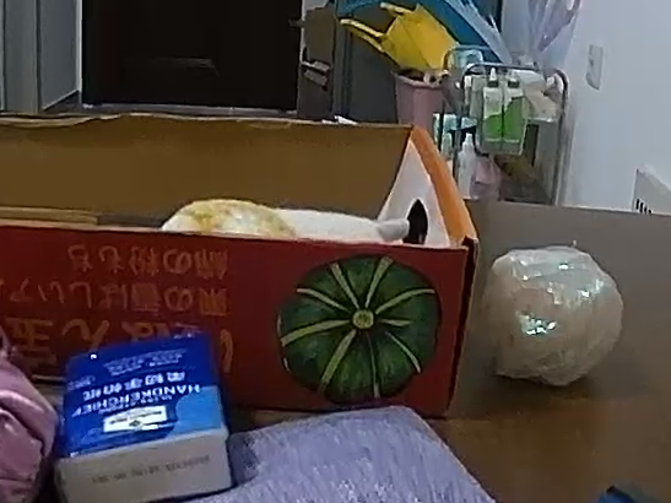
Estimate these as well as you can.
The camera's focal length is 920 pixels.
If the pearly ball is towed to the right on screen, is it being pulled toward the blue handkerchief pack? No
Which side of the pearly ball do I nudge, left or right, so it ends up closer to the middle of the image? Right
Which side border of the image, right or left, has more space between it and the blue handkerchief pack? Right
